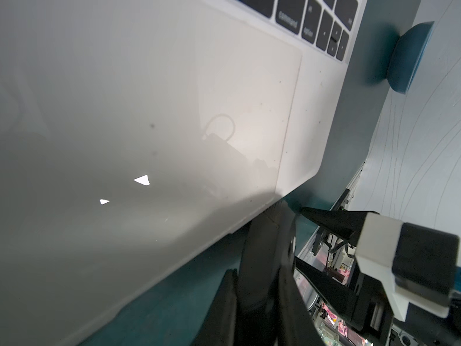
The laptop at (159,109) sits 83 millimetres from the gripper's fingertips.
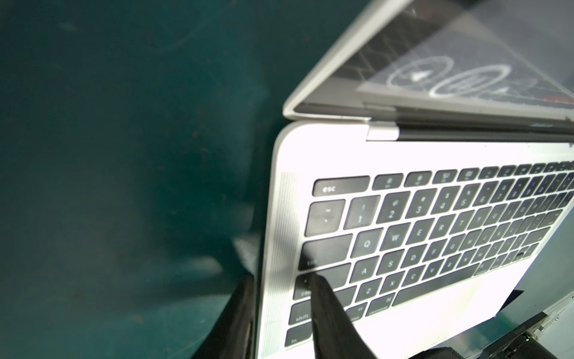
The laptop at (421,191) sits 79 millimetres from the gripper's fingertips.
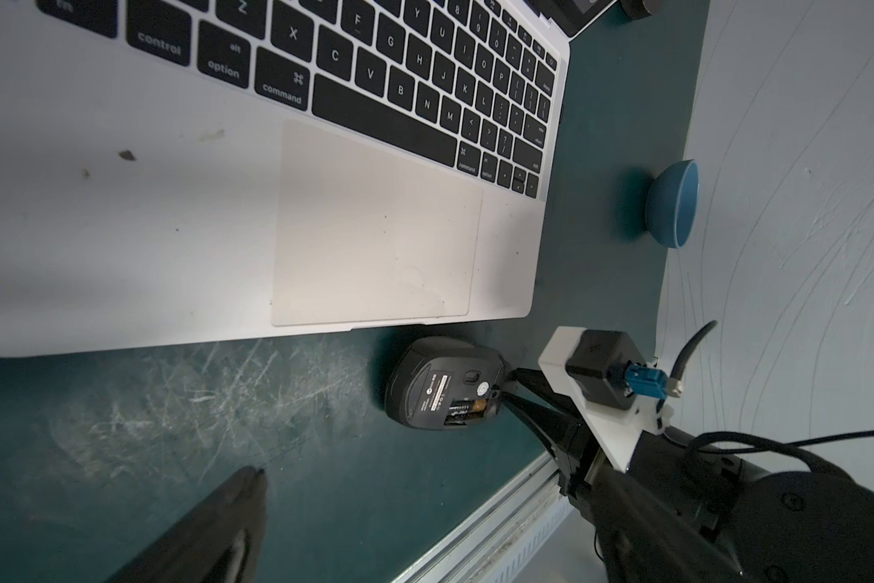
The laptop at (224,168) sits 132 millimetres from the gripper's fingertips.
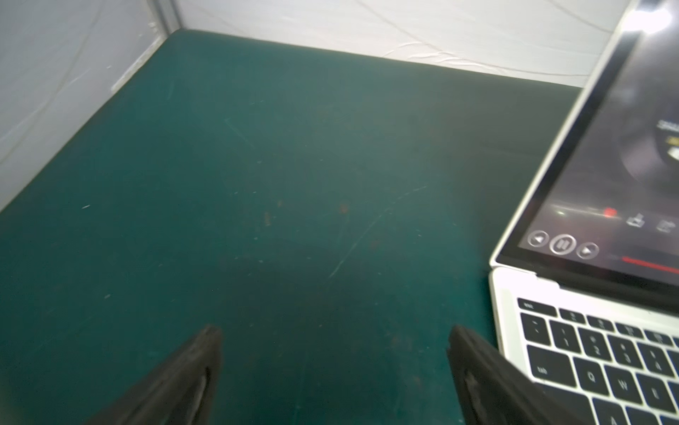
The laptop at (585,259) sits 187 millimetres from the gripper's fingertips.
